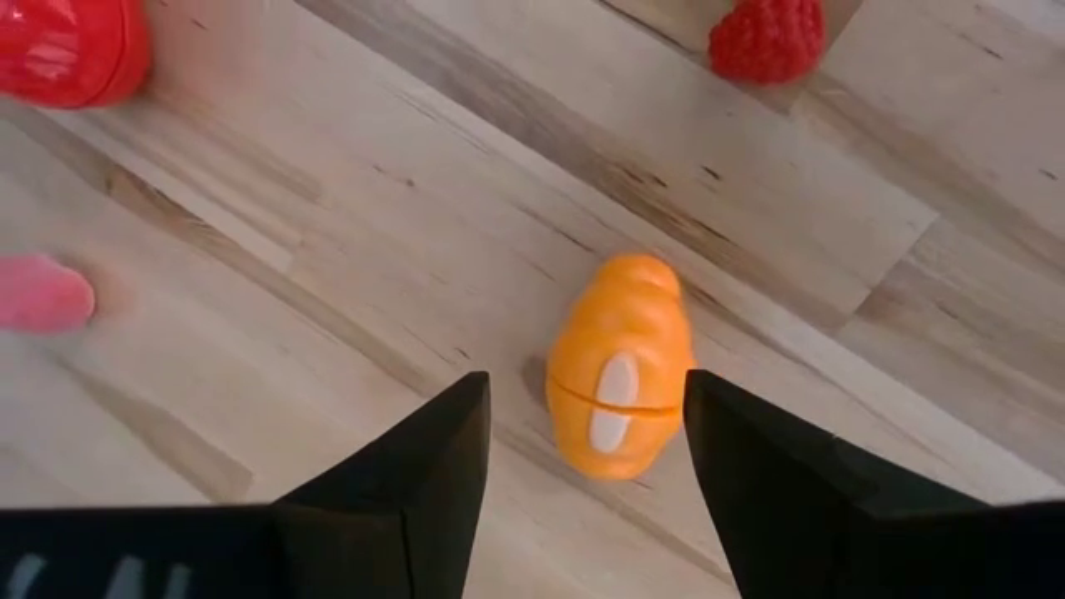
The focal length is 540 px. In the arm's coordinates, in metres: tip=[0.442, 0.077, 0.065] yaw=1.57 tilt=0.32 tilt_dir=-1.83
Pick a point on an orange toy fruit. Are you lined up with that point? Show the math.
Orange toy fruit: pixel (619, 360)
Spot straight below the gripper: (627, 328)
Gap right in the picture ≈ -0.002 m
Gap up in the picture ≈ -0.008 m
Picture right, in the arm's axes = (cos(yaw), sin(yaw)) = (cos(1.57), sin(1.57)) = (0.001, 1.000)
Picture up, in the arm's axes = (-sin(yaw), cos(yaw)) = (-1.000, 0.001)
Move = gap right × picture right + gap up × picture up = -0.002 × (0.001, 1.000) + (-0.008) × (-1.000, 0.001) = (0.008, -0.002) m
Target = tip + move = (0.442, 0.077) + (0.008, -0.002) = (0.450, 0.075) m
Distance to move = √(0.008² + (-0.002)²) = 0.008 m
Lined up (within 0.02 m)? 0.008 < 0.02, so yes
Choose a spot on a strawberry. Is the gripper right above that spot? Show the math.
Strawberry: pixel (767, 40)
Spot straight below the gripper: (627, 328)
Gap right in the picture ≈ 0.029 m
Gap up in the picture ≈ 0.072 m
Picture right, in the arm's axes = (cos(yaw), sin(yaw)) = (cos(1.57), sin(1.57)) = (0.001, 1.000)
Picture up, in the arm's axes = (-sin(yaw), cos(yaw)) = (-1.000, 0.001)
Move = gap right × picture right + gap up × picture up = 0.029 × (0.001, 1.000) + 0.072 × (-1.000, 0.001) = (-0.072, 0.029) m
Target = tip + move = (0.442, 0.077) + (-0.072, 0.029) = (0.370, 0.106) m
Distance to move = √((-0.072)² + 0.029²) = 0.078 m
Lined up (within 0.02 m)? 0.078 ≥ 0.02, so no
